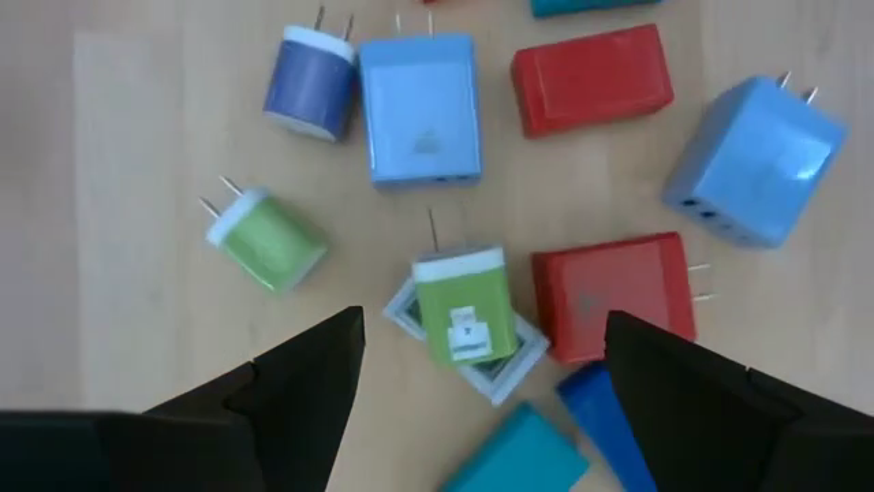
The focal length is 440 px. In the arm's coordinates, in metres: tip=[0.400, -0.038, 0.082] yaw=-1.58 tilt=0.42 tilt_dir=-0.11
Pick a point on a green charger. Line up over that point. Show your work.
Green charger: pixel (262, 237)
Where the gripper would land: (466, 314)
Gap right in the picture ≈ -0.075 m
Gap up in the picture ≈ 0.028 m
Picture right, in the arm's axes = (cos(yaw), sin(yaw)) = (cos(-1.58), sin(-1.58)) = (-0.009, -1.000)
Picture up, in the arm's axes = (-sin(yaw), cos(yaw)) = (1.000, -0.009)
Move = gap right × picture right + gap up × picture up = -0.075 × (-0.009, -1.000) + 0.028 × (1.000, -0.009) = (0.029, 0.075) m
Target = tip + move = (0.400, -0.038) + (0.029, 0.075) = (0.429, 0.037) m
Distance to move = √(0.029² + 0.075²) = 0.080 m
Lined up to begin with (within 0.02 m)? 0.080 ≥ 0.02, so no
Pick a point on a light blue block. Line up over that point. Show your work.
Light blue block: pixel (762, 149)
Where the gripper would land: (466, 314)
Gap right in the picture ≈ 0.124 m
Gap up in the picture ≈ 0.065 m
Picture right, in the arm's axes = (cos(yaw), sin(yaw)) = (cos(-1.58), sin(-1.58)) = (-0.009, -1.000)
Picture up, in the arm's axes = (-sin(yaw), cos(yaw)) = (1.000, -0.009)
Move = gap right × picture right + gap up × picture up = 0.124 × (-0.009, -1.000) + 0.065 × (1.000, -0.009) = (0.064, -0.125) m
Target = tip + move = (0.400, -0.038) + (0.064, -0.125) = (0.464, -0.163) m
Distance to move = √(0.064² + (-0.125)²) = 0.140 m
Lined up to begin with (within 0.02 m)? 0.140 ≥ 0.02, so no
